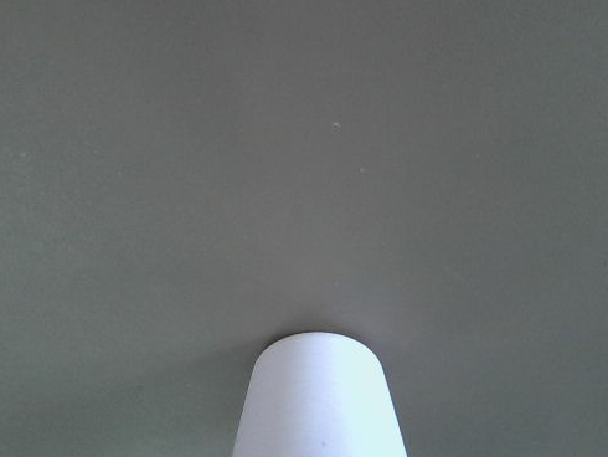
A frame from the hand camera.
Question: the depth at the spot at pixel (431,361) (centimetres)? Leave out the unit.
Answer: 26.2

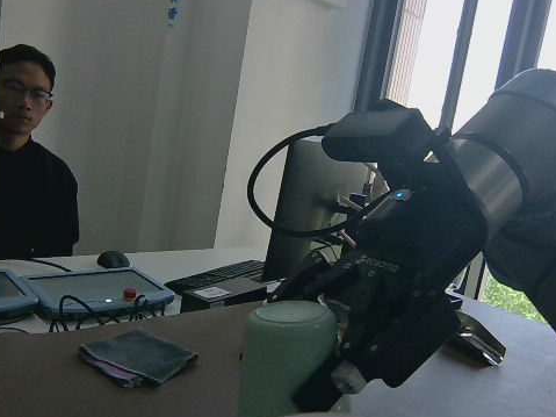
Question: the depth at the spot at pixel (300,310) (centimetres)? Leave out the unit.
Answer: 34.0

